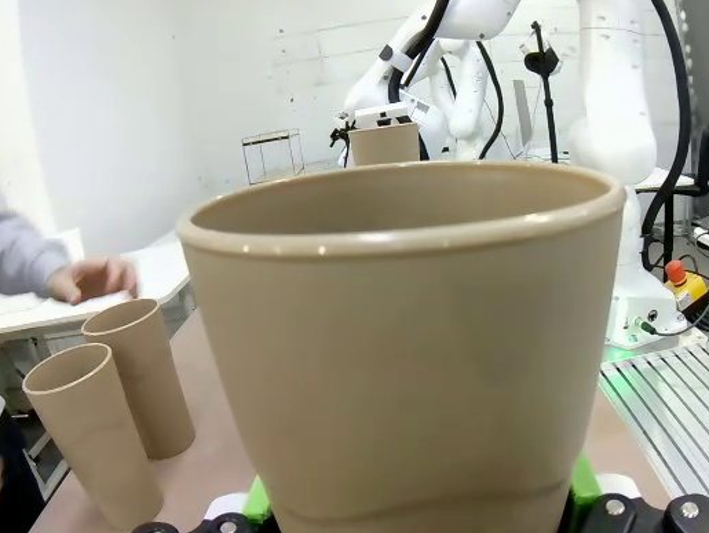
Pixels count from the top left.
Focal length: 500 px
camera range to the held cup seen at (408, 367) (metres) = 0.06
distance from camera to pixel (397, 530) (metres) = 0.07
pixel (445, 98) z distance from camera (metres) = 2.62
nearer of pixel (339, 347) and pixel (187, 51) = pixel (339, 347)
